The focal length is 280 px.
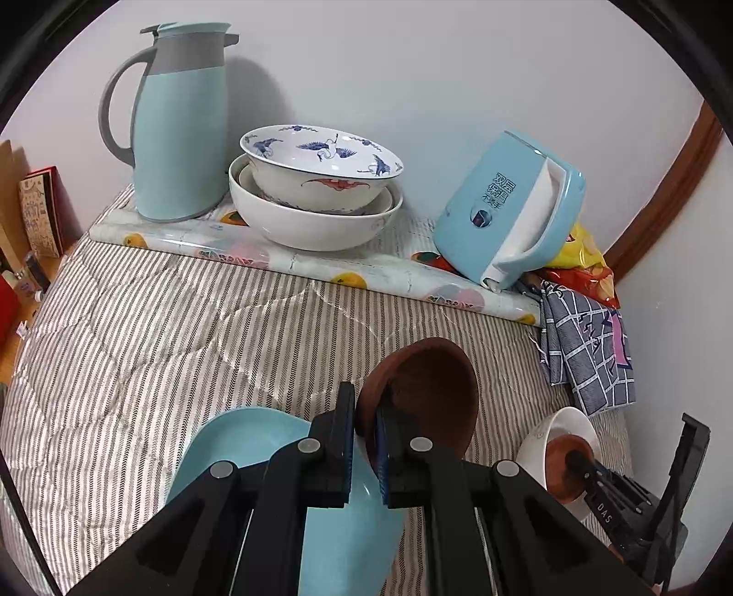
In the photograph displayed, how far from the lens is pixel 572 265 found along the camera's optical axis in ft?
1.221

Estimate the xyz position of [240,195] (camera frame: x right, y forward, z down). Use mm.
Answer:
(-111, 223, -113)

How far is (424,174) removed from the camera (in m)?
0.385

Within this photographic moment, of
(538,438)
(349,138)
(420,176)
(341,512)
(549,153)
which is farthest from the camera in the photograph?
(420,176)

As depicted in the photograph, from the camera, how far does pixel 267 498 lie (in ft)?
0.178

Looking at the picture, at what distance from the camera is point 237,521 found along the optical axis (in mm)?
55

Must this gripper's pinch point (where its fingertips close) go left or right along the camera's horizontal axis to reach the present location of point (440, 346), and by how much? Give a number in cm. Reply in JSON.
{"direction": "right", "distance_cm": 3.6}

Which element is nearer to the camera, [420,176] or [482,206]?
[482,206]

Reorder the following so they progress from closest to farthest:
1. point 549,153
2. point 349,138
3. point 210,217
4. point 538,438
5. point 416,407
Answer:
point 416,407
point 538,438
point 549,153
point 210,217
point 349,138

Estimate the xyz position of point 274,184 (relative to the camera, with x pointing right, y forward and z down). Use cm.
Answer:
(-7.9, 22.6, -12.2)

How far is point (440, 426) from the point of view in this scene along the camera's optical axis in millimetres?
129

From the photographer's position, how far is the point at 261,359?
224 millimetres

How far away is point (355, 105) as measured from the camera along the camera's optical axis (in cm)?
29.7

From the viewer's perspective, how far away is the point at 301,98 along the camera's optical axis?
0.283 m

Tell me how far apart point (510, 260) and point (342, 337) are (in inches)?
8.10

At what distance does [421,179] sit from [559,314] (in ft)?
0.922

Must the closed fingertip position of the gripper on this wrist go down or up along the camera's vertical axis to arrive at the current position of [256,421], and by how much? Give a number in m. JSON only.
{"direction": "down", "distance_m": 0.030}

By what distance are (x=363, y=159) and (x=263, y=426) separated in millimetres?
321

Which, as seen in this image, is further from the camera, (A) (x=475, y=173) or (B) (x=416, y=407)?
(A) (x=475, y=173)

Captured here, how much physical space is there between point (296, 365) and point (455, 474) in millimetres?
185

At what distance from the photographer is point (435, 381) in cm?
13.5

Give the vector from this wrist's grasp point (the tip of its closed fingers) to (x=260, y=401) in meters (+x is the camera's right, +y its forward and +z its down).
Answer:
(-0.079, 0.074, 0.030)

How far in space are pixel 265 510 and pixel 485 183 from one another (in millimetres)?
356

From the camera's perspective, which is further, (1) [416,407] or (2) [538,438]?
(2) [538,438]

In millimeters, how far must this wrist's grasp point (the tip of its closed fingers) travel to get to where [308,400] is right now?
101

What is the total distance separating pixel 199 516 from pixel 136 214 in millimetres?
365

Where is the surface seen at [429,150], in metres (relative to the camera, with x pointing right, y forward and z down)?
(0.099, 0.353, -0.247)
